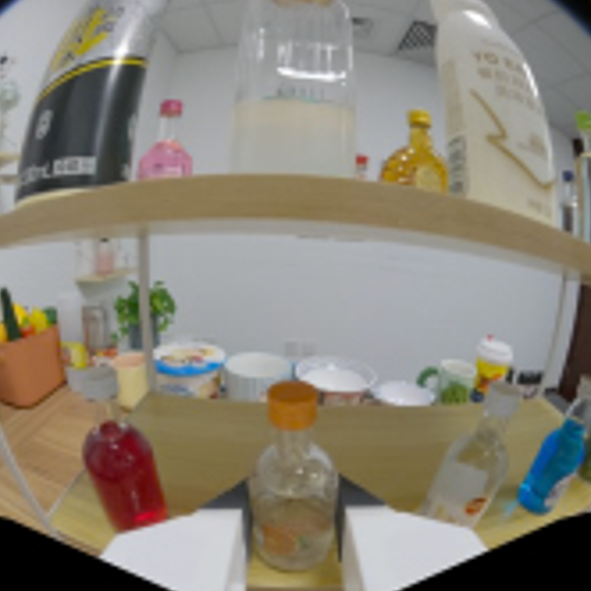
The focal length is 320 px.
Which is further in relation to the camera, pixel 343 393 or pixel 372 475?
pixel 343 393

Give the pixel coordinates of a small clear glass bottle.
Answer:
[293,496]

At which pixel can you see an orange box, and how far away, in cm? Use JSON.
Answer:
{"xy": [26, 361], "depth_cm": 42.1}

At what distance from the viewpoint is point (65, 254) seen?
1.00 meters

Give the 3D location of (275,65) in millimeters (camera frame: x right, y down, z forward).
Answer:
(-6, -80, 85)

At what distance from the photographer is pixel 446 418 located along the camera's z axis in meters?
0.27

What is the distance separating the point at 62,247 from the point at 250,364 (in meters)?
0.99

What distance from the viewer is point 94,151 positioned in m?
0.09

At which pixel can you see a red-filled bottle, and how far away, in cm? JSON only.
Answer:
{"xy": [122, 471], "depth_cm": 10.8}

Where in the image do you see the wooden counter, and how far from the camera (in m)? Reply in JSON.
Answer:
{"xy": [386, 436], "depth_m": 0.240}

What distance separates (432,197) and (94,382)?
0.452ft

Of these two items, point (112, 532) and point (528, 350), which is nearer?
point (112, 532)

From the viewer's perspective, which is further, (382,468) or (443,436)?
(443,436)

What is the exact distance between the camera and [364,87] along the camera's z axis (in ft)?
5.67

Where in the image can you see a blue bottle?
(553, 464)

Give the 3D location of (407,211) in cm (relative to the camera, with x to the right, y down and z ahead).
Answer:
(2.7, -2.1, 7.1)

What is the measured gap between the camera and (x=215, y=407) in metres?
0.27

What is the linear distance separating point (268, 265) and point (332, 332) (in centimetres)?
59.6

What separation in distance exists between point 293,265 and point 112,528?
184.0 cm

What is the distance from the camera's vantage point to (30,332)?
444 millimetres

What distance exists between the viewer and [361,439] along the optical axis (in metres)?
0.24

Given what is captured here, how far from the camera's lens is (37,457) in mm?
309

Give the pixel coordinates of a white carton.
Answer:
(493,97)
